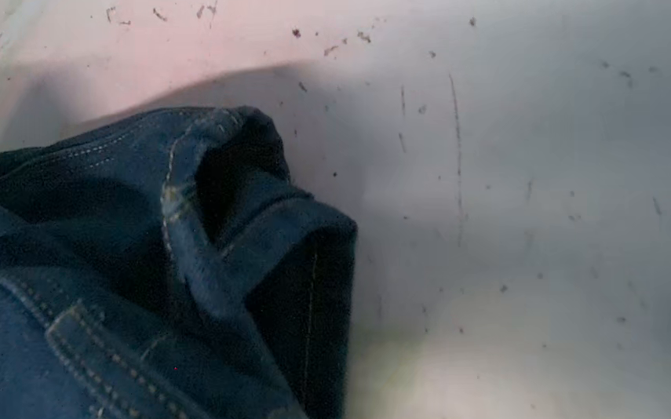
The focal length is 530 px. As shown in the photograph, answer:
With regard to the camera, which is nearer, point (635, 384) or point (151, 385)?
point (151, 385)

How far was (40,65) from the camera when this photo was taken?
24.8cm

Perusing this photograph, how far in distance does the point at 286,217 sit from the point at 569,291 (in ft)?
0.257

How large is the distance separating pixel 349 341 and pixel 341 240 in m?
0.030

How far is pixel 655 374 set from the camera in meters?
0.146

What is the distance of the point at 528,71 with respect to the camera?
16.7 centimetres

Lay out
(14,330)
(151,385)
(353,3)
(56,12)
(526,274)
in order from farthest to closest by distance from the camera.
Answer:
(56,12) > (353,3) > (526,274) > (14,330) > (151,385)

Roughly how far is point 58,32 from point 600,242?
0.244m

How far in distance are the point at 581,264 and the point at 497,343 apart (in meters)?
0.030

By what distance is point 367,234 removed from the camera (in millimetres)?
176

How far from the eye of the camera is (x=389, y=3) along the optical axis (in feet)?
0.608

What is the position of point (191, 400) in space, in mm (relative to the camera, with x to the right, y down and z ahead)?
(-32, 40, 115)

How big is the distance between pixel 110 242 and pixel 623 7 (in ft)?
0.558

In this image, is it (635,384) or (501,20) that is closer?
(635,384)

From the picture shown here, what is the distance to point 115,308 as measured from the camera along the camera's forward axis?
137 mm

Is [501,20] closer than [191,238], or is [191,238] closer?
[191,238]

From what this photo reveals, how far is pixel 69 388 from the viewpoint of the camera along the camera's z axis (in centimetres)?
12.6

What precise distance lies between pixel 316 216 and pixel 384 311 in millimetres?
37

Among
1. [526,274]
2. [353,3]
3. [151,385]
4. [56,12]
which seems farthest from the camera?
[56,12]

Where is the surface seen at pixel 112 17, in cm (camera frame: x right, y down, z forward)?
(-10.4, -8.3, 23.4)

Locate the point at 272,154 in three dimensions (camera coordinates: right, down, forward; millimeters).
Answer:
(-22, -17, 178)

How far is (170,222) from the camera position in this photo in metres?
0.128

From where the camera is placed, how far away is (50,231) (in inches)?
7.11
